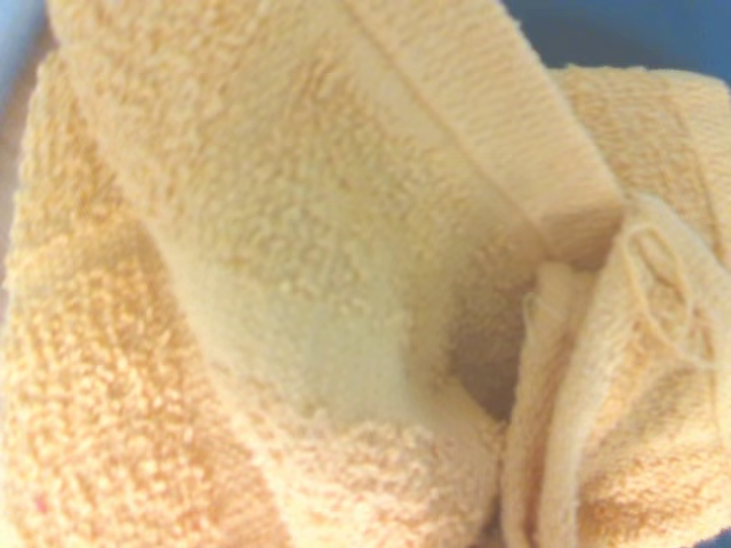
Q: 30 cm: is point (x=663, y=35) farther than that from the camera?
A: No
